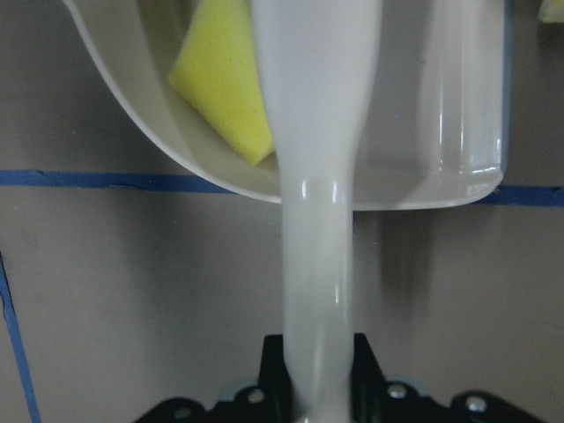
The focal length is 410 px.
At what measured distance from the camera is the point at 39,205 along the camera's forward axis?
0.259m

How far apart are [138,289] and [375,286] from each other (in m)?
0.148

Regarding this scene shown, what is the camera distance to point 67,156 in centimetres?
24.4

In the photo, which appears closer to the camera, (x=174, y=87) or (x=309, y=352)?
(x=309, y=352)

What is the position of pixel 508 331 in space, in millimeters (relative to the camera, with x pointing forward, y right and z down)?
(217, 120, 63)

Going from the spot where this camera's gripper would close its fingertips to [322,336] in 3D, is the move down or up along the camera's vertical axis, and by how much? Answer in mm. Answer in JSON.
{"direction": "up", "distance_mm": 19}

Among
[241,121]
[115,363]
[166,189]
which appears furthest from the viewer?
[115,363]

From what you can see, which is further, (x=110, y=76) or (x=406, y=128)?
(x=406, y=128)

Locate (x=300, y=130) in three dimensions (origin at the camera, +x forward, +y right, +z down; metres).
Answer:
(0.122, 0.005, -0.024)

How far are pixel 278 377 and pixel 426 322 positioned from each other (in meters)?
0.128

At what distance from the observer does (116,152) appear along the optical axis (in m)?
0.236

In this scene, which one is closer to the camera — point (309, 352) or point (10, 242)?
point (309, 352)

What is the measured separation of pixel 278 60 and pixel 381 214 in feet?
0.384

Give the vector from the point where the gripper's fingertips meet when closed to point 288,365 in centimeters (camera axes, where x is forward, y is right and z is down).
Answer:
(-2.8, -1.0, -0.8)

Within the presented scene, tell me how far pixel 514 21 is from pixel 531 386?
0.618 feet

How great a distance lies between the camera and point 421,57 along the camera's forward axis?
0.606ft

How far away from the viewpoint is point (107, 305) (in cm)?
27.1

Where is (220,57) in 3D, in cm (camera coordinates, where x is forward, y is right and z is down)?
(16.7, -2.6, -6.4)

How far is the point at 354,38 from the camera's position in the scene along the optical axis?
0.117 meters

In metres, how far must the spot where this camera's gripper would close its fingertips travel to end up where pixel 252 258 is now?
0.089

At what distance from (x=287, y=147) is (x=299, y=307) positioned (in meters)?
0.050

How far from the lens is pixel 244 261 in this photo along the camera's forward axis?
0.239 m

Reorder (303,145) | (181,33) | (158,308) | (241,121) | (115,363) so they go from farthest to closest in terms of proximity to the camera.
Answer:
(115,363)
(158,308)
(181,33)
(241,121)
(303,145)

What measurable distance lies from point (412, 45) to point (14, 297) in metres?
0.301

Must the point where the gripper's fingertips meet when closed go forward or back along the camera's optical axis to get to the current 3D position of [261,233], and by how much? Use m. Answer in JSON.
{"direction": "forward", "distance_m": 0.071}

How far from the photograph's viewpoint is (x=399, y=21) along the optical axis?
0.599ft

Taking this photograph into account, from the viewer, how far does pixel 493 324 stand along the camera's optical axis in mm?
218
